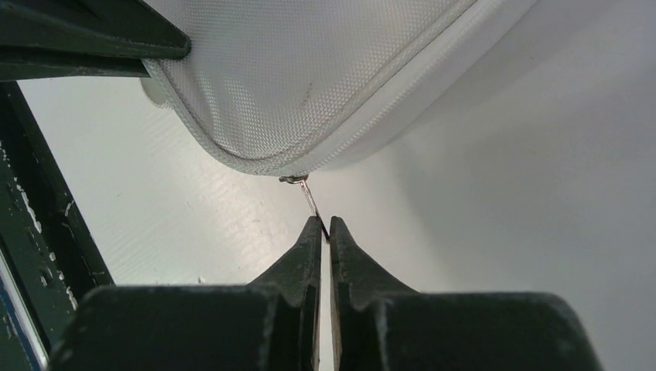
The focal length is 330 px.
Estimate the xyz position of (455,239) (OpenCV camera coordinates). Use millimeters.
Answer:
(76, 33, 202)

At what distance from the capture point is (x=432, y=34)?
0.122 meters

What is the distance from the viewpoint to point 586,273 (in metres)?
0.186

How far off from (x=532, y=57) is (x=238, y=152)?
0.177 m

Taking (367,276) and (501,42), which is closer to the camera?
(367,276)

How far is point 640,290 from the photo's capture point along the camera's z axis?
180 millimetres

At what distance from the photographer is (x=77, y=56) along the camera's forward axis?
0.125 meters

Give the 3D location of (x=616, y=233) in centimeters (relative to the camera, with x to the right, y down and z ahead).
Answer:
(15.9, 2.6, 18.3)

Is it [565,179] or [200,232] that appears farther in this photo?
[200,232]

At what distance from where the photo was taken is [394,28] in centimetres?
12.5

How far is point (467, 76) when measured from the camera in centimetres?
20.1

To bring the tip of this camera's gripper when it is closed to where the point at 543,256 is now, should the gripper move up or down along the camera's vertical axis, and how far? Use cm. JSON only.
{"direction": "down", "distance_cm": 2.4}

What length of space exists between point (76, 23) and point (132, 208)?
0.172 m

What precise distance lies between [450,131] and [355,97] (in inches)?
3.89

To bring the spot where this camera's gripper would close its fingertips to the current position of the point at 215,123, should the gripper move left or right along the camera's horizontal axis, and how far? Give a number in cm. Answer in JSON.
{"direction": "left", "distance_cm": 4.9}

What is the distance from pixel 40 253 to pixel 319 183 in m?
0.248

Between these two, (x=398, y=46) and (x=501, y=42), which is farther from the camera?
(x=501, y=42)

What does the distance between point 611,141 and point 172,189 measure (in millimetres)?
284

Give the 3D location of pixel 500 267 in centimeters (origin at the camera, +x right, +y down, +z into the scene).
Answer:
(10.1, 4.9, 19.6)

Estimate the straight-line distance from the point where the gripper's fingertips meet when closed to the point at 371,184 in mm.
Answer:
73

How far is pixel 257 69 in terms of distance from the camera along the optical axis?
0.464 feet

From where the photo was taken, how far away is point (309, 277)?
8.3cm

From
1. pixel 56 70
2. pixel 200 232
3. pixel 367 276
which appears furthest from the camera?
pixel 200 232

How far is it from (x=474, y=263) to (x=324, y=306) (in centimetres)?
15.7

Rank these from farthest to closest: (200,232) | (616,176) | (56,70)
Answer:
(200,232) → (616,176) → (56,70)

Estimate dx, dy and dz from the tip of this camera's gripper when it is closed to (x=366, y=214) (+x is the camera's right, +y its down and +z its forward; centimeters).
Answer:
(2.5, 0.1, 6.5)

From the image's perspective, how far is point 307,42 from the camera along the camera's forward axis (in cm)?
13.4
